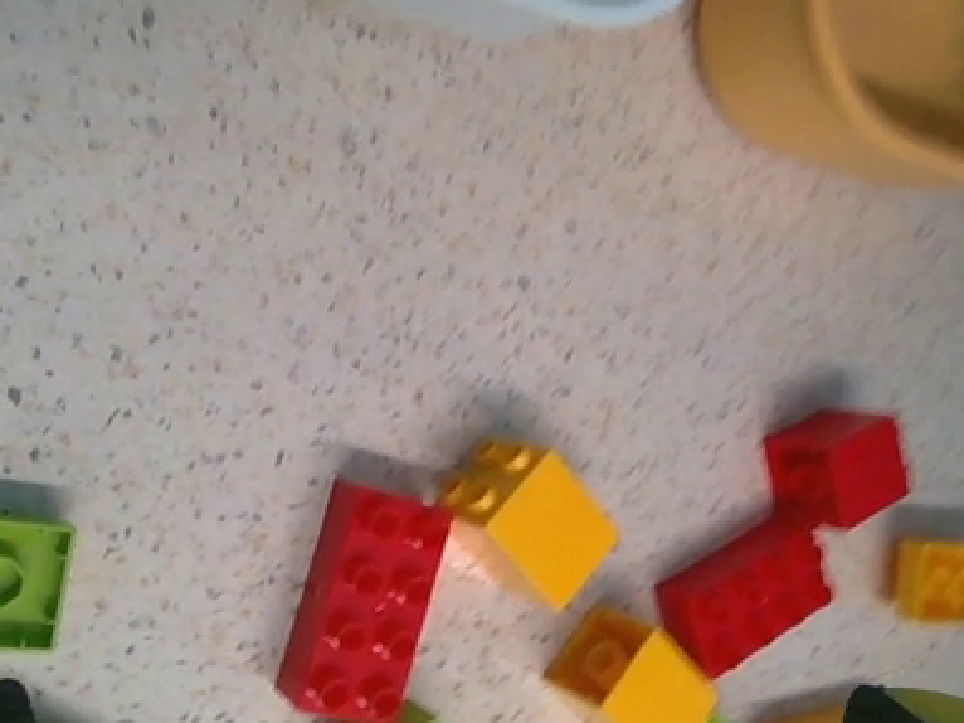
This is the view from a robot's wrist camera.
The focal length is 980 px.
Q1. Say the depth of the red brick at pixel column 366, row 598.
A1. 27.3 centimeters

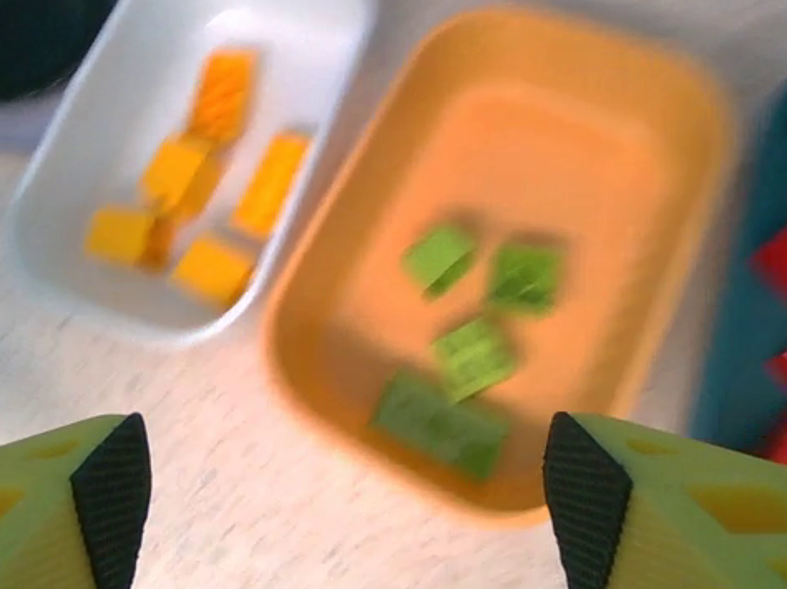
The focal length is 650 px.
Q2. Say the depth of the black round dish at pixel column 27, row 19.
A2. 49.4 centimeters

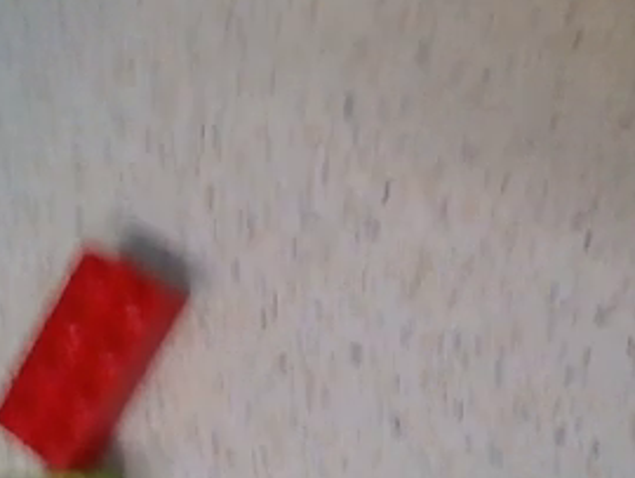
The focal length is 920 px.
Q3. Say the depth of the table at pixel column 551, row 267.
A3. 25.6 centimeters

